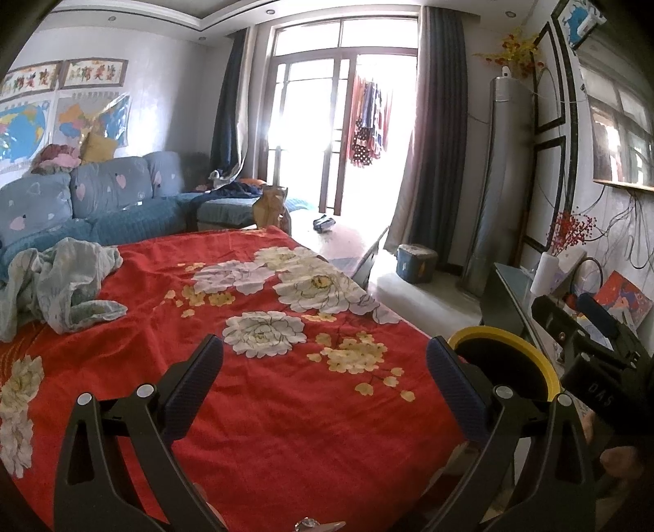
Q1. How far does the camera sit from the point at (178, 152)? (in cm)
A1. around 262 centimetres

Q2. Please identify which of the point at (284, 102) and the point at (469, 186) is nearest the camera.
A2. the point at (469, 186)

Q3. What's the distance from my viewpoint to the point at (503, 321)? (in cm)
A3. around 88 centimetres

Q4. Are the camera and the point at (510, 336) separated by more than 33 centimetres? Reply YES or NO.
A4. YES

